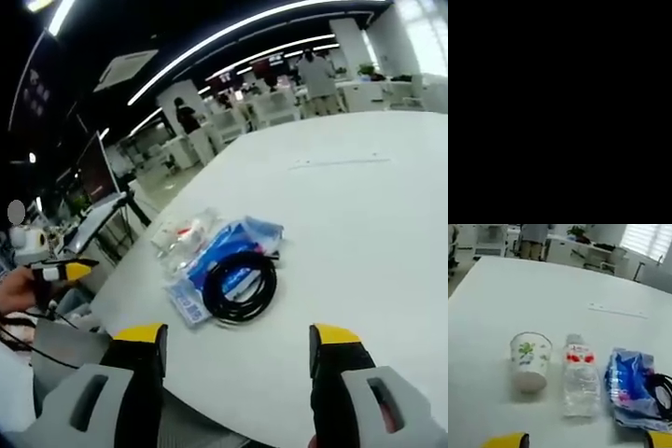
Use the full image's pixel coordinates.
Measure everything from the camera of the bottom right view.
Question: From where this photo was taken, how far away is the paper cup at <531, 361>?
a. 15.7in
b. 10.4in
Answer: b

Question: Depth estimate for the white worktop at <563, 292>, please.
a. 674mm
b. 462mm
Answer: a

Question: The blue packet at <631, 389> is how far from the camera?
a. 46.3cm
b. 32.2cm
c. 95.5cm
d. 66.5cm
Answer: b

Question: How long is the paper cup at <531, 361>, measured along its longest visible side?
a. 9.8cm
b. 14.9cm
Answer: a

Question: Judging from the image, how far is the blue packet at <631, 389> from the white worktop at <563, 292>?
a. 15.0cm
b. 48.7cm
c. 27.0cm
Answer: b

